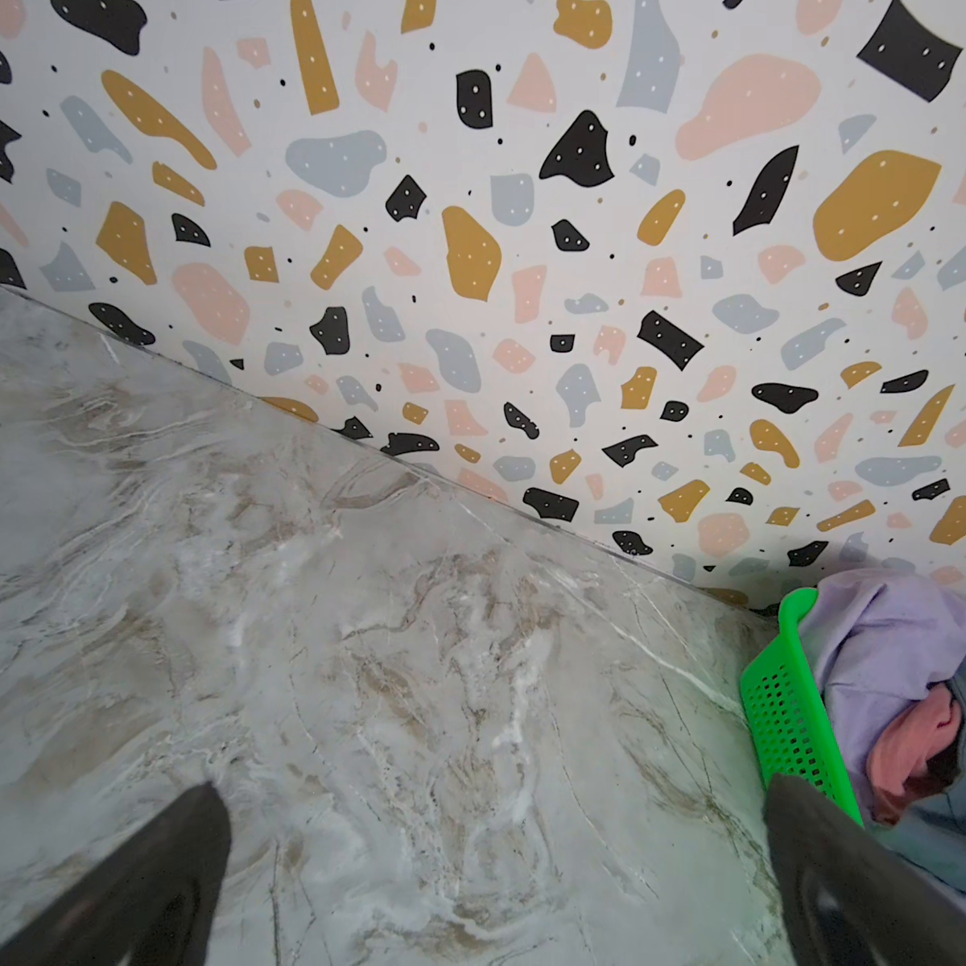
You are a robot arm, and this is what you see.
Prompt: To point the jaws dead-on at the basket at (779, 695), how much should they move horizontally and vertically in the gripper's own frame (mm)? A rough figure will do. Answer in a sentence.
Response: The in-plane displacement from the gripper axis to the basket at (779, 695) amounts to 239mm to the right and 249mm down.

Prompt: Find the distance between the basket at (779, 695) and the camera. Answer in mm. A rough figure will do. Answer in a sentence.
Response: In this image, the depth of the basket at (779, 695) is roughly 453mm.

